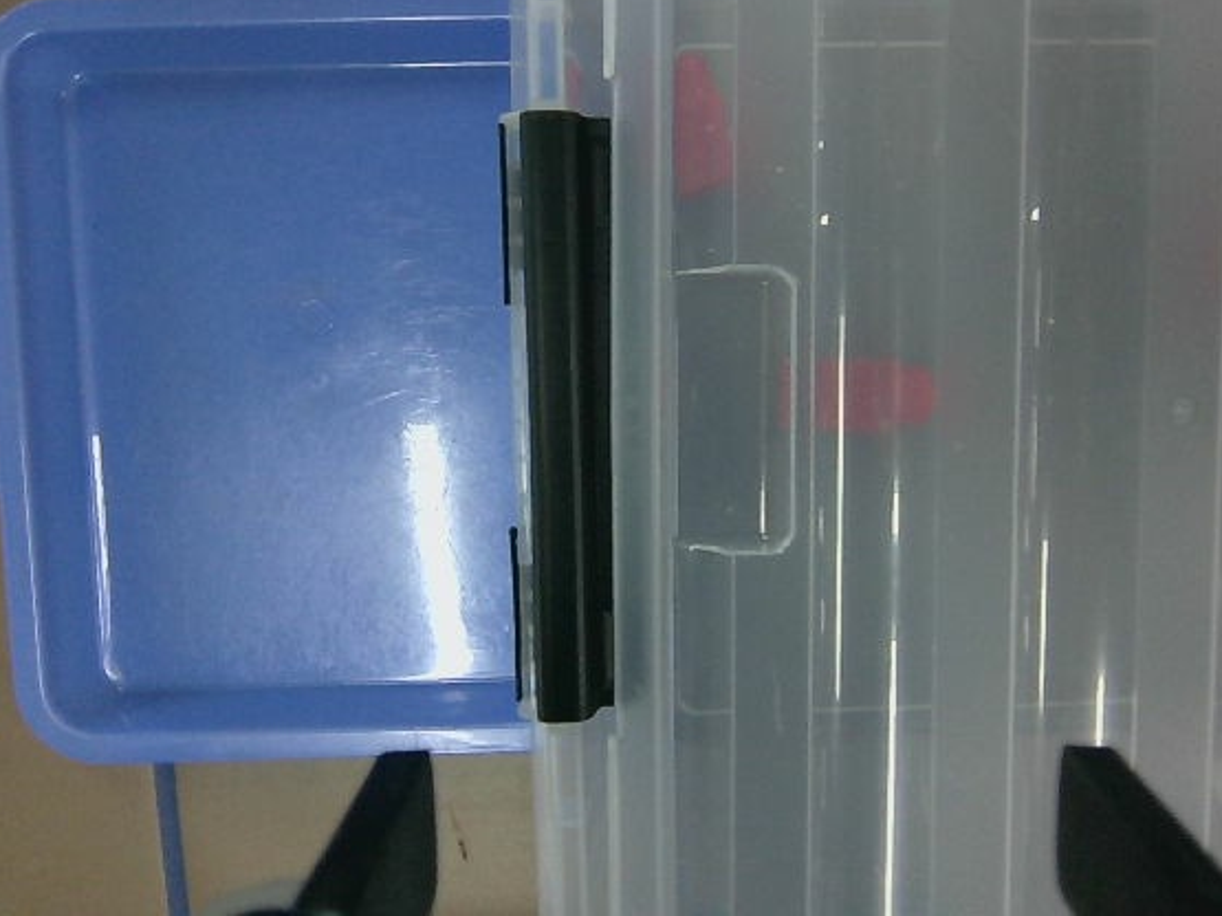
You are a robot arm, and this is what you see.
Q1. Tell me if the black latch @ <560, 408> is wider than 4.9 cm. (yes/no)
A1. no

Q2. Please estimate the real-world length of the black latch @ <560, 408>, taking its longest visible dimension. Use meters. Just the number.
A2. 0.179

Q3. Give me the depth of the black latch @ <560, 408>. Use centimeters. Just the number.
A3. 29.7

